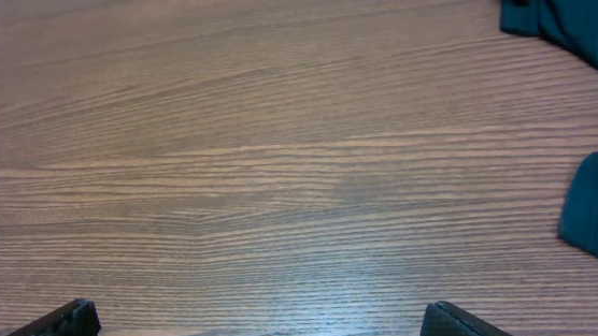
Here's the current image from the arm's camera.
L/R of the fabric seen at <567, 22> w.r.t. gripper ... right
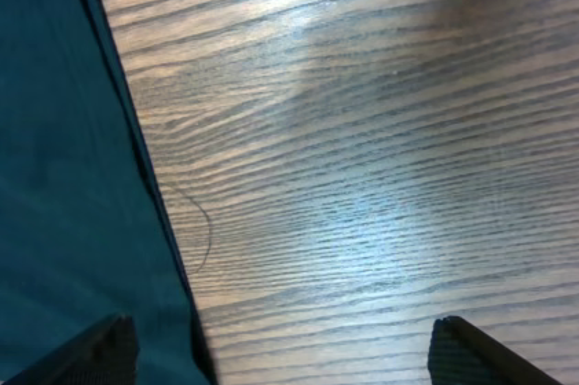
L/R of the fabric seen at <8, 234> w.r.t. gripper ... left
